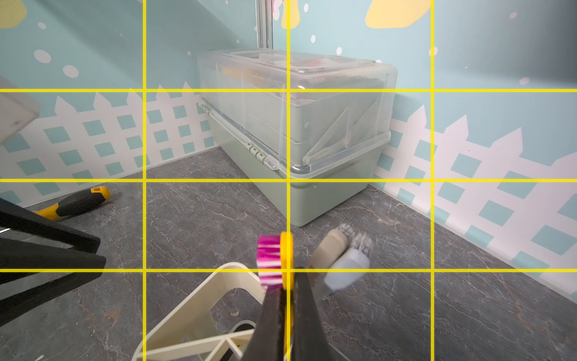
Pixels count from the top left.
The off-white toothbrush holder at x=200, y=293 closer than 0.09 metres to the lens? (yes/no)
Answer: No
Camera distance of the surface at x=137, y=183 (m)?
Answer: The depth is 0.423 metres.
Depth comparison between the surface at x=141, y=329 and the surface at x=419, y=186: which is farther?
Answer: The surface at x=419, y=186.
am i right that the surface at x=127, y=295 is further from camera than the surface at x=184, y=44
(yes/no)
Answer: No
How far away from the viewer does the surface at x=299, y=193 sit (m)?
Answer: 0.284 metres from the camera.
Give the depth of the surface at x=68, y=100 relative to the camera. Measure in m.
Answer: The depth is 0.402 metres.
